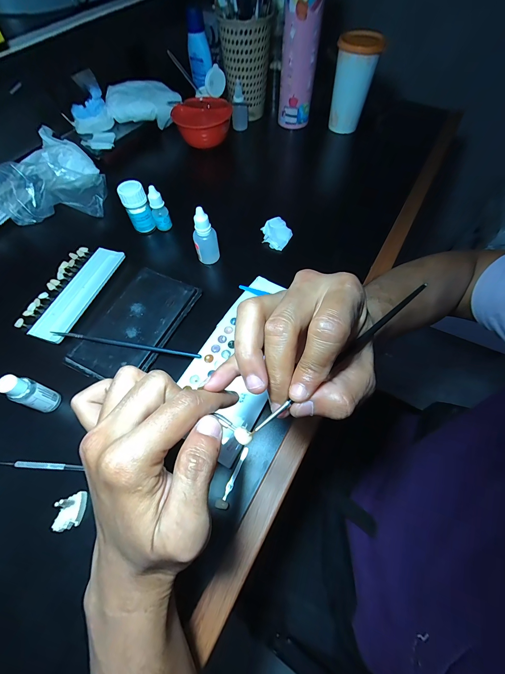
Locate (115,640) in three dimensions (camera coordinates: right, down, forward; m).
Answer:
(-0.072, 0.160, 0.146)

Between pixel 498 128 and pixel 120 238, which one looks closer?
pixel 120 238

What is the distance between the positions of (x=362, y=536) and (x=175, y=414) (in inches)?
16.13

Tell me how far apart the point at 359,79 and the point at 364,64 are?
0.85 inches

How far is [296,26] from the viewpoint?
1.389 feet

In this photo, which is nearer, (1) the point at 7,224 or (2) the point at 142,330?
(2) the point at 142,330

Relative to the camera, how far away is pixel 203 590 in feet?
0.735

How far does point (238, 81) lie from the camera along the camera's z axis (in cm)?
50.6

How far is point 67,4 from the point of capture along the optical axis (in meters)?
0.355

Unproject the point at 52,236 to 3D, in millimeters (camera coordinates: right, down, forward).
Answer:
(-325, -163, 451)

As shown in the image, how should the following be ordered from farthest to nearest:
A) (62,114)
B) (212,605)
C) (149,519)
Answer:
(62,114) → (212,605) → (149,519)

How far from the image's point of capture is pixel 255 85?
0.517 meters

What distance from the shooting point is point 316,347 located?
15.2cm

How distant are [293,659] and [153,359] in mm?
542

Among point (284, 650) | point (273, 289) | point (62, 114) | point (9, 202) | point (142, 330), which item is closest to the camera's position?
point (142, 330)

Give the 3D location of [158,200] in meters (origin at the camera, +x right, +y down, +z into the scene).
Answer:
(-0.131, -0.190, 0.385)

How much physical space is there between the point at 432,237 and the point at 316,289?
1.349 meters

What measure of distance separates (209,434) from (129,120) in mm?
617

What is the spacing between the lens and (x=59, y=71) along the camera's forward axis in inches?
18.77

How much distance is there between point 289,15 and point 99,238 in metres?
0.449

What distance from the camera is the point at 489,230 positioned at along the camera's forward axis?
88.4cm

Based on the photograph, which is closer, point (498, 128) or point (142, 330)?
point (142, 330)

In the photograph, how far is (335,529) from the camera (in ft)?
1.409
